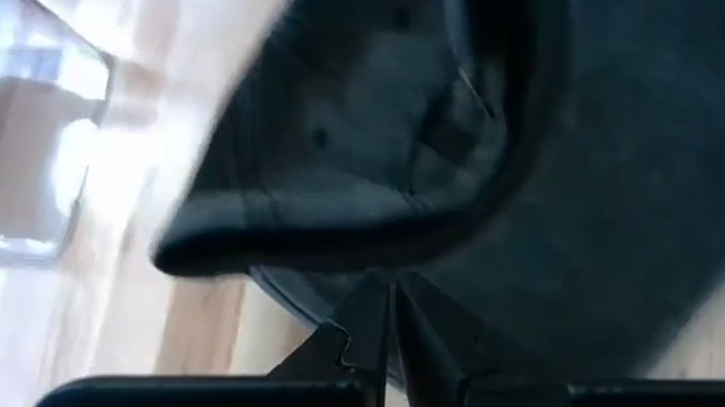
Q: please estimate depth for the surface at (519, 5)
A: 0.187m
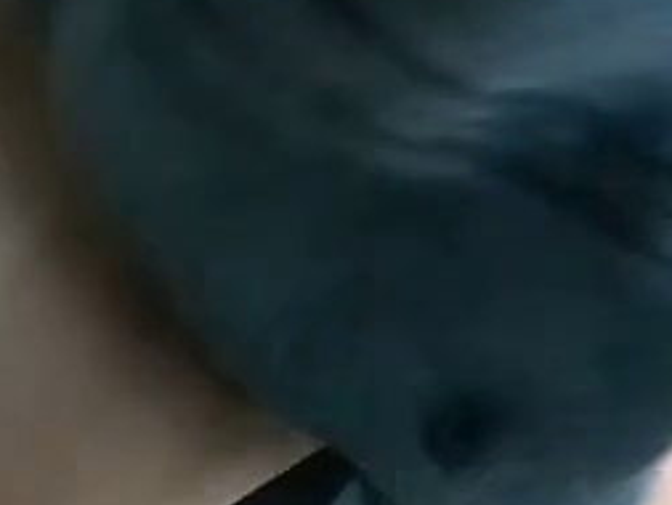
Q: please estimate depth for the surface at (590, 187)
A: 0.085m
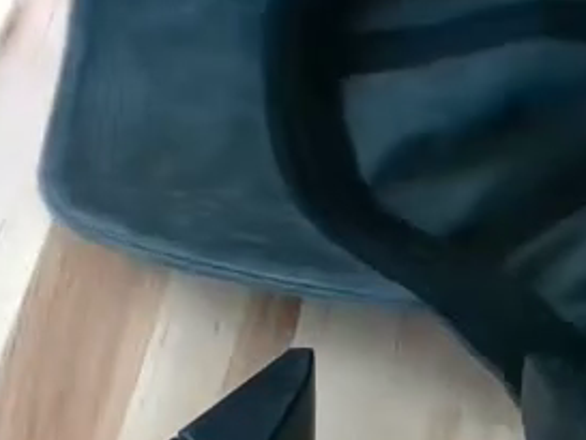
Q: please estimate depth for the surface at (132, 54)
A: 0.255m
